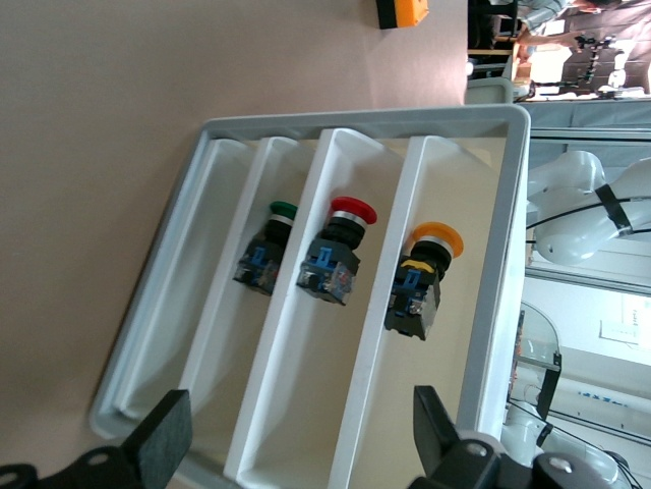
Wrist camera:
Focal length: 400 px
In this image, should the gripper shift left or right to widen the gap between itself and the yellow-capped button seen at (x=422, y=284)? left
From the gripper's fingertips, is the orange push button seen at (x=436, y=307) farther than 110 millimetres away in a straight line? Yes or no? yes
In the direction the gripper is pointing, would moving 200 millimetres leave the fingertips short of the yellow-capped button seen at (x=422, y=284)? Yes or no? no
